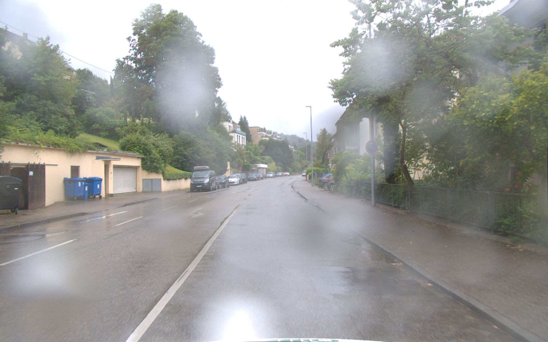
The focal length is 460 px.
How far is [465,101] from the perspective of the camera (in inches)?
400

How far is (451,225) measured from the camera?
1234cm

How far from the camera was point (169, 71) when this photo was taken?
56.7 metres

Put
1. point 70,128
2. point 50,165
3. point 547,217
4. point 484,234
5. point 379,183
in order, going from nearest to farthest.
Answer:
point 547,217 < point 484,234 < point 379,183 < point 50,165 < point 70,128

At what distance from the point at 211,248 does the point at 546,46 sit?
379 inches

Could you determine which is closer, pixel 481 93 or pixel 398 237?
pixel 481 93

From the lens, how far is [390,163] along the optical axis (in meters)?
22.5

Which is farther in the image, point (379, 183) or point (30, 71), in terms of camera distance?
point (30, 71)

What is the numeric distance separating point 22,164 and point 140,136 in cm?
1885

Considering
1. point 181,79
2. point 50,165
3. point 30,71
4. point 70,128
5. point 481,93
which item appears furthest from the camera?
point 181,79

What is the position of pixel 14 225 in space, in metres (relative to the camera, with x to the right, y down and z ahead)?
(-8.68, 1.79, 15.13)

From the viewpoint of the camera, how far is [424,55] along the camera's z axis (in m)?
13.1

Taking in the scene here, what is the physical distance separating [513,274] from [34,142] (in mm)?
24627

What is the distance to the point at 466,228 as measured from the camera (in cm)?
1154

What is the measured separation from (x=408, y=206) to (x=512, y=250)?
8159 mm

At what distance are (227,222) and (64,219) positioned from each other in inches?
311

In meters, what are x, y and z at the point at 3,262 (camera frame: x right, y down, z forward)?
(-5.09, 1.67, 8.52)

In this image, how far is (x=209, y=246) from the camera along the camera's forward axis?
990cm

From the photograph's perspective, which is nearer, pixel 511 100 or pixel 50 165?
pixel 511 100

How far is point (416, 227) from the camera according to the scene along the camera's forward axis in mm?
12486

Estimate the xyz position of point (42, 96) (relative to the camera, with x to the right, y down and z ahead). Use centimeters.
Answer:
(-1483, -431, 2891)

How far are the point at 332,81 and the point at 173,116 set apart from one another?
4649 centimetres

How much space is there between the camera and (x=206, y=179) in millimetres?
43176
